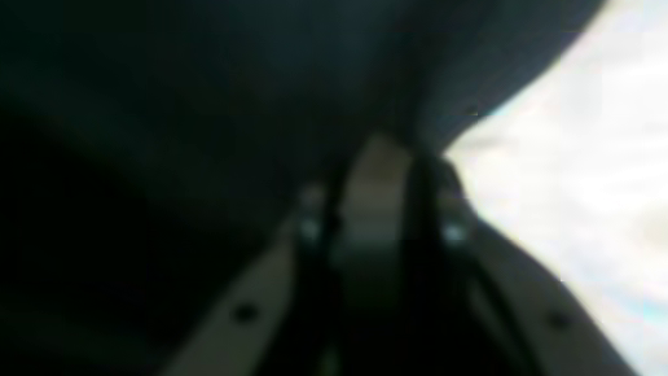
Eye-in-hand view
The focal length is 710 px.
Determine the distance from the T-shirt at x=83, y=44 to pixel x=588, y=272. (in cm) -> 12.8
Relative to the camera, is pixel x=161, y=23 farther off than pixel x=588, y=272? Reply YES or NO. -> NO
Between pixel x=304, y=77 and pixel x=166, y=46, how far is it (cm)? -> 2.9
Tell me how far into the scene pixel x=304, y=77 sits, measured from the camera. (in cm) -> 15.6
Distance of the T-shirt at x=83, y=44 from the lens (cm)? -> 15.0
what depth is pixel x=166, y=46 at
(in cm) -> 15.3
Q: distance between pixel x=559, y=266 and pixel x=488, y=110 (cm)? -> 4.6
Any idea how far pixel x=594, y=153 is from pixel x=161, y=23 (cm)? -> 10.4
